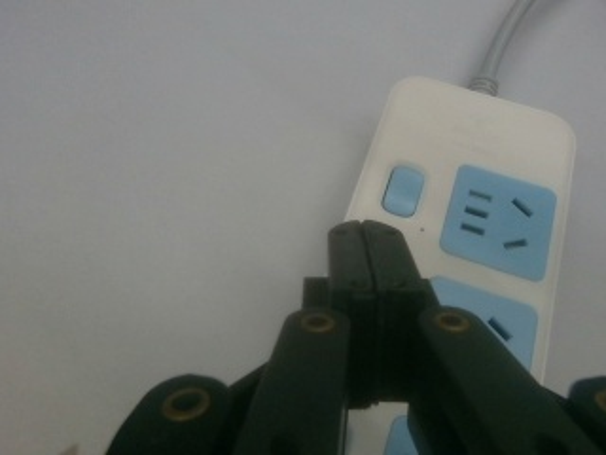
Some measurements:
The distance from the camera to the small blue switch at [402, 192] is 13.8 centimeters.
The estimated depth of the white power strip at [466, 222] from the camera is 13.3 centimeters.
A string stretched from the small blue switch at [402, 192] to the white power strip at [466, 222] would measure 2.3 centimeters.
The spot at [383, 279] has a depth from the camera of 8.0 centimeters.
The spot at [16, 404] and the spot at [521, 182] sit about 19.0 centimeters from each other.
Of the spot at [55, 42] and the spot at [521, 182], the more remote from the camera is the spot at [55, 42].
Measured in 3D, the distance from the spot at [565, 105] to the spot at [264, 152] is 14.1 centimeters.
